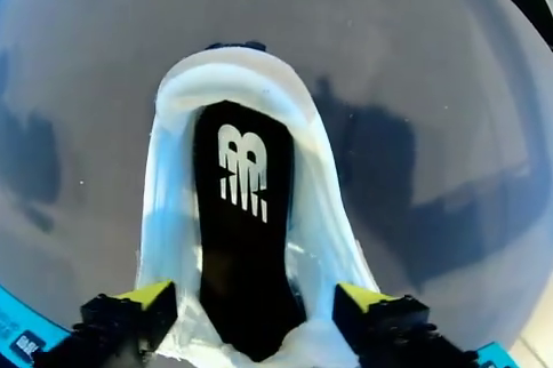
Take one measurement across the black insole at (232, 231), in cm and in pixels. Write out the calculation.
Actual size ≈ 5.5 cm
Opposite edges: (201, 234), (286, 228)
Size in the image = √((286 - 201)² + (234 - 228)²) = 85 px
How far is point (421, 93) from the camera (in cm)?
16.5
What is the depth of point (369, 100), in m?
0.170
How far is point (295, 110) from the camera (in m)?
0.078
